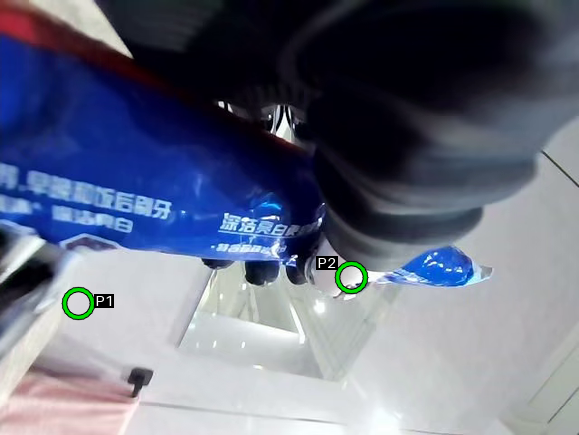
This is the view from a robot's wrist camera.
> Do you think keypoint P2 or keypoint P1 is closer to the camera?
keypoint P2
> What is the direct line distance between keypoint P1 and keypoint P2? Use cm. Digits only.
80.8
